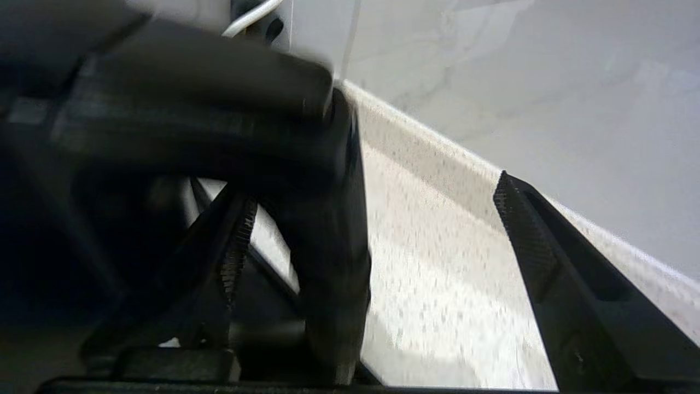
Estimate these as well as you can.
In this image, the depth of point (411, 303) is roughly 24.9 centimeters.
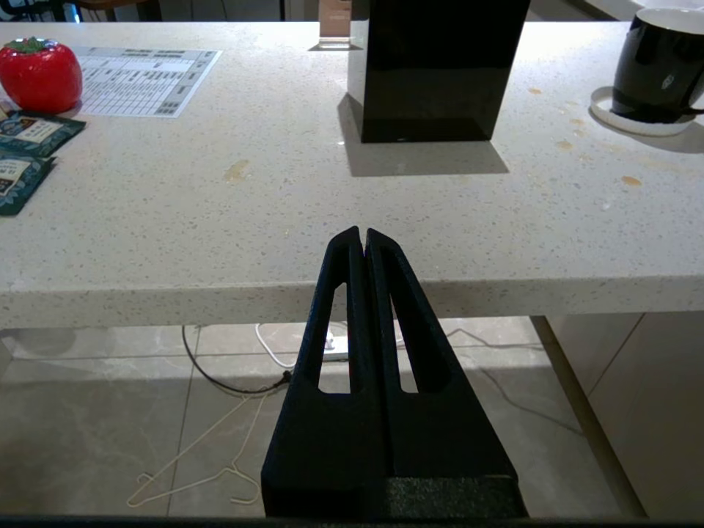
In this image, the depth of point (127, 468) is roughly 110.3 centimeters.
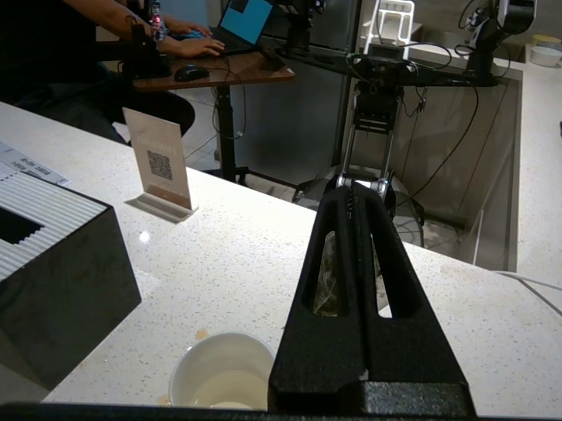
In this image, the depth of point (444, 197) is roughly 169.3 centimeters.
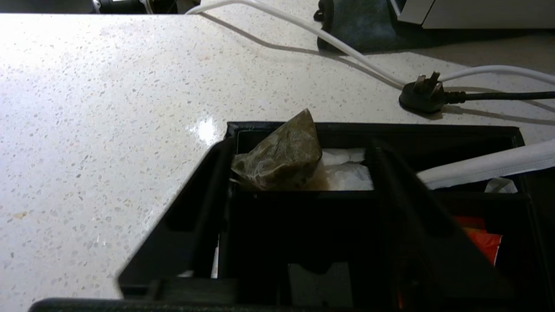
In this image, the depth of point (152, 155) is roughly 23.8 centimeters.
